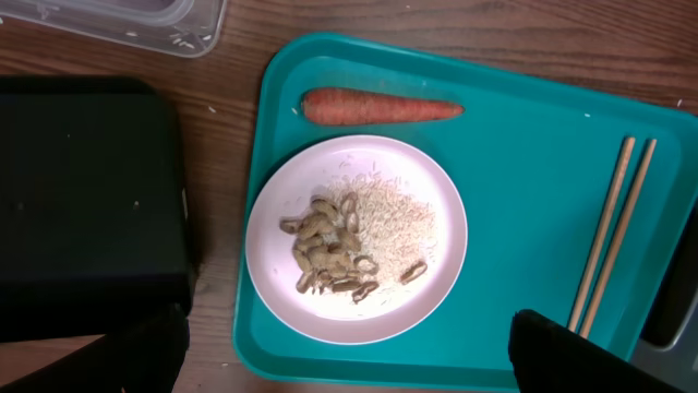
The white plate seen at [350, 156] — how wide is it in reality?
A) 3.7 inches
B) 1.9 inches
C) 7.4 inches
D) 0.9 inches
C) 7.4 inches
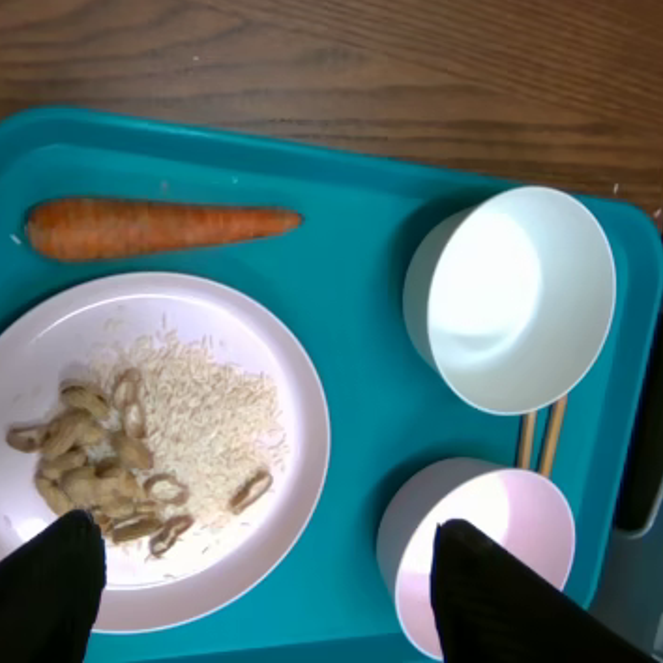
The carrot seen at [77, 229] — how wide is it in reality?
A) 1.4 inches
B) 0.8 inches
B) 0.8 inches
